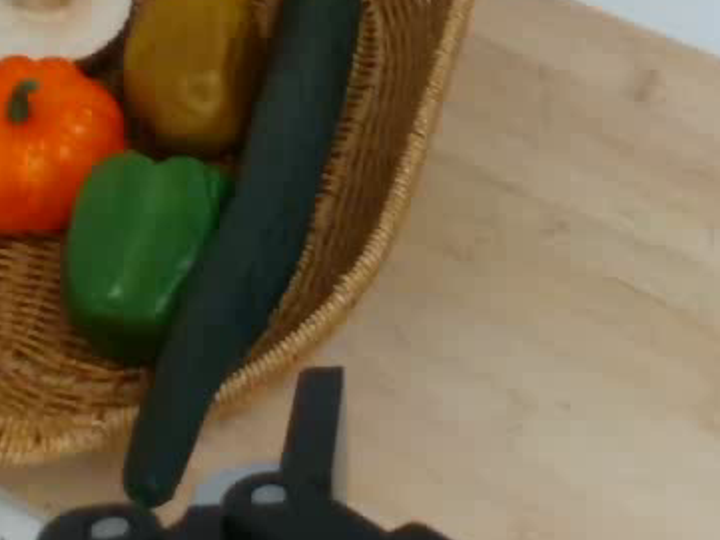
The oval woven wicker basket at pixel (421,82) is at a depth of 56.0 centimetres.
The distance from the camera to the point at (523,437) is 50.8 centimetres.
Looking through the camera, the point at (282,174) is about 49.4 centimetres away.
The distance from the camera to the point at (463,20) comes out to 52.7 centimetres.
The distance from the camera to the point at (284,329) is 52.4 centimetres.
